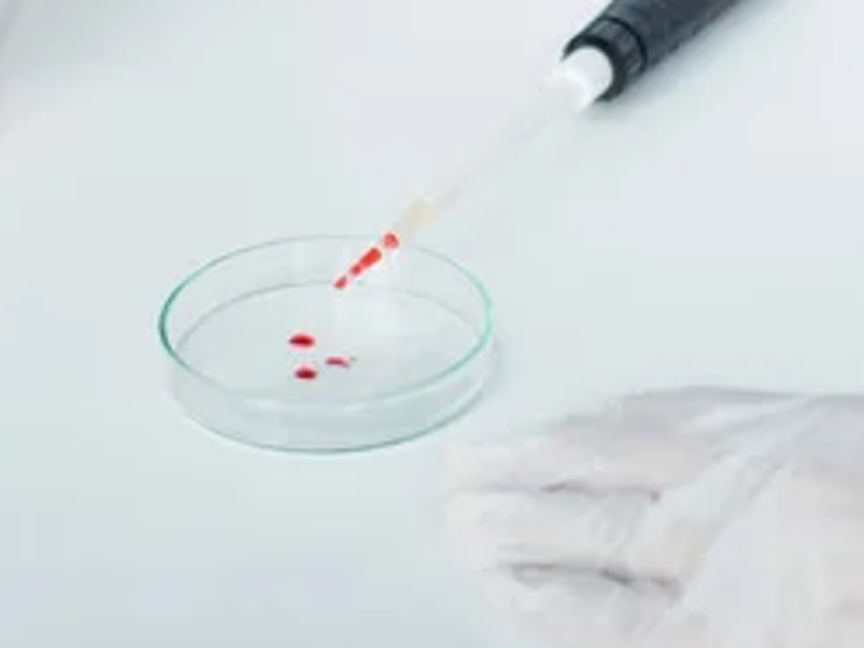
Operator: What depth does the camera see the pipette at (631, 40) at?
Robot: 42.1 inches
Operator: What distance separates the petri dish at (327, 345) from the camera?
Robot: 38.3 inches
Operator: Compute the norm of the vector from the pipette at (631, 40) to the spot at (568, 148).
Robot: 1.8 inches
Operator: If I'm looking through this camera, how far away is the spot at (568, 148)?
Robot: 41.2 inches
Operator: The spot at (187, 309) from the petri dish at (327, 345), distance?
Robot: 1.6 inches
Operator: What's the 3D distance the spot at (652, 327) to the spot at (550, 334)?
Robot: 1.1 inches
